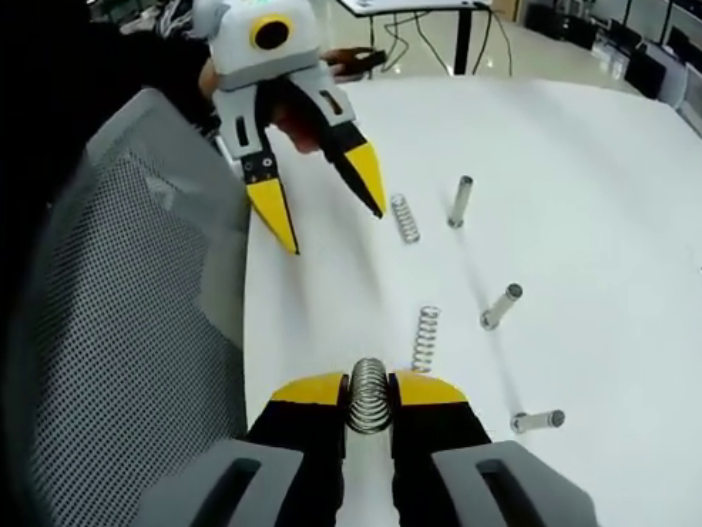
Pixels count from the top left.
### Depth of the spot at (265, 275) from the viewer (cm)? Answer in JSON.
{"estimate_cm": 27.3}

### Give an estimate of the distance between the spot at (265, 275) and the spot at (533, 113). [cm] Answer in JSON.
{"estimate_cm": 47.0}

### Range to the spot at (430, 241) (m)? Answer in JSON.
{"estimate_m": 0.275}

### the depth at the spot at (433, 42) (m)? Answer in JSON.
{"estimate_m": 2.318}

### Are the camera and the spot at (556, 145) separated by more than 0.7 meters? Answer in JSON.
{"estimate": false}

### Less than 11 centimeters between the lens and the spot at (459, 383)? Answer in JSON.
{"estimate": false}

